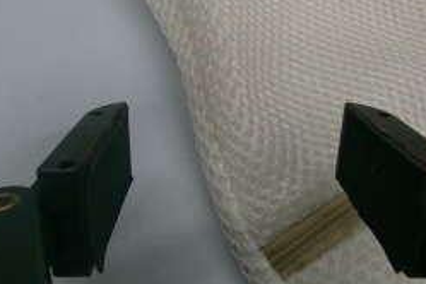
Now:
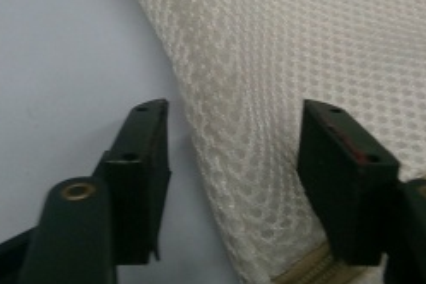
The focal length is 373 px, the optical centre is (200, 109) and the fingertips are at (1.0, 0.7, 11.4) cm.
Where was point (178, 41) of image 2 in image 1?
[182, 38]
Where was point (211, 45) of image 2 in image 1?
[209, 42]
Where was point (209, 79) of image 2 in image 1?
[207, 73]
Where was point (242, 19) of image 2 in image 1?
[240, 20]
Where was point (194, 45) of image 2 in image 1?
[196, 42]
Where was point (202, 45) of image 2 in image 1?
[202, 42]
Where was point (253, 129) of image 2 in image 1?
[248, 117]
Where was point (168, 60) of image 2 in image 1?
[172, 55]
